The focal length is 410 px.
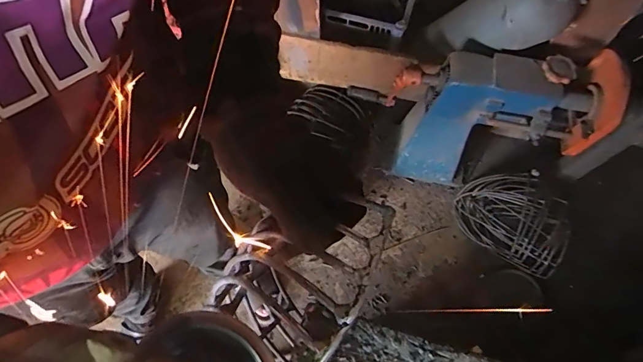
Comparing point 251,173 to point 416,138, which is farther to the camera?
point 416,138

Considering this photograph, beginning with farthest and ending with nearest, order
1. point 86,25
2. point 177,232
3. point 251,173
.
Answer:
point 177,232, point 251,173, point 86,25

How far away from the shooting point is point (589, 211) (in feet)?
3.956

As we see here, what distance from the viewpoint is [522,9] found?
77.4 cm

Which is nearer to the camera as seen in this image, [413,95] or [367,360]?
[367,360]

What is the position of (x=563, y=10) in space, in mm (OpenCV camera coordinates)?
(447, -314, 761)

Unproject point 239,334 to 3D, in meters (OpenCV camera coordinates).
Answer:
(-0.042, 0.079, 0.211)

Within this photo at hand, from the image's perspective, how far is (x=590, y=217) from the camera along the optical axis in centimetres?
121.1

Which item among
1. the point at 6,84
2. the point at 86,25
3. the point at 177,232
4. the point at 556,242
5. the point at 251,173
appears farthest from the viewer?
the point at 556,242

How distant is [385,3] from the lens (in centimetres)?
130.8

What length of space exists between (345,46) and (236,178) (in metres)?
0.906

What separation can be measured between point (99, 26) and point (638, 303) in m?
1.278

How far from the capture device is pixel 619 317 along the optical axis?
3.362 ft

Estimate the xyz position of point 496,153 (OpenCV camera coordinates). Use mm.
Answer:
(565, -90, 1335)

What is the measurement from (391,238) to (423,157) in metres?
0.245

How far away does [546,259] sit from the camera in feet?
3.455

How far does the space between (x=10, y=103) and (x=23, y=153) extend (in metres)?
0.024

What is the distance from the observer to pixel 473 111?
950mm

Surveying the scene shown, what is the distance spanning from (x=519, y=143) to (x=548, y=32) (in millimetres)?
524

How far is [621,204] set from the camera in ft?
3.800

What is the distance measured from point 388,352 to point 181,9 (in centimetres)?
27.5

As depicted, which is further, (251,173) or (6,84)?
(251,173)

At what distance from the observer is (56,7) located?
0.632ft
